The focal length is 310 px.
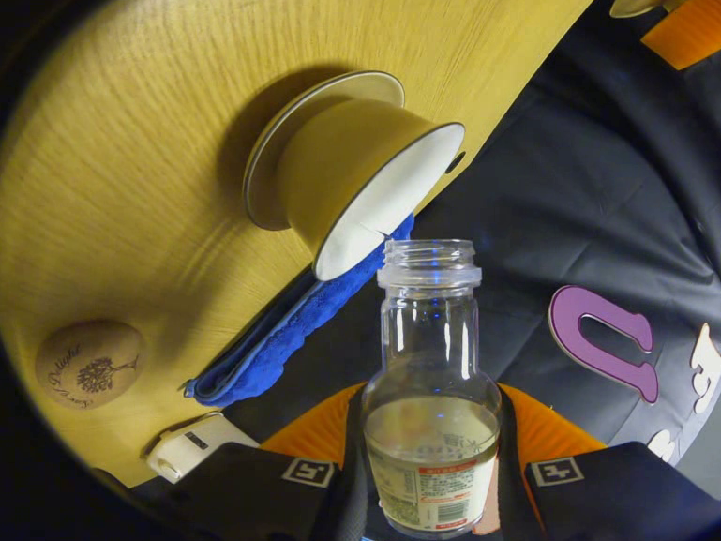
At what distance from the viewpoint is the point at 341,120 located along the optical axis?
3.98 inches

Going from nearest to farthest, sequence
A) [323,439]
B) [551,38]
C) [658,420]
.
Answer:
[323,439] < [551,38] < [658,420]

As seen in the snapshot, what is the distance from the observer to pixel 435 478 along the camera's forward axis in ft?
0.288

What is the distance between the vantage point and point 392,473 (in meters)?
0.096

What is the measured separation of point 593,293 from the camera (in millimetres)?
556

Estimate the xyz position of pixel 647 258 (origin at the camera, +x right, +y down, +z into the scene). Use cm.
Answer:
(81.8, -2.5, 57.6)

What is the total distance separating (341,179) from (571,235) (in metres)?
0.749

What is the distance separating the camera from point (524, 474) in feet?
0.192

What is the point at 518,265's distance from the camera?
0.601m

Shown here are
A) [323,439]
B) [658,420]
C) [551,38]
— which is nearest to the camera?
[323,439]

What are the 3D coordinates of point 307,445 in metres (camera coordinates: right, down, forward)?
(-0.024, 0.071, 0.091)

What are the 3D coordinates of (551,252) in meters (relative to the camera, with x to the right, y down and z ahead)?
(0.450, -0.044, 0.607)

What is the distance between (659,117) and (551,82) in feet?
1.032

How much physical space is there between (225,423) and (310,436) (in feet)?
1.517

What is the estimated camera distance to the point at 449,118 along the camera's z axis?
0.944ft

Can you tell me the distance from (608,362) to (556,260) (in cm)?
30.9

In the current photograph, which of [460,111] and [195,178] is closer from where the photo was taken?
[195,178]

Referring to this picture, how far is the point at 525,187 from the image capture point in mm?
661

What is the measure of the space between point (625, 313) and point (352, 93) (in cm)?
81.4

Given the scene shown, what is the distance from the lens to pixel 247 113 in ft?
0.344

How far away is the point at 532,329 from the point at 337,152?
0.584m

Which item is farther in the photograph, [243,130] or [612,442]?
[612,442]

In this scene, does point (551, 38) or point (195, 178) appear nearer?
point (195, 178)
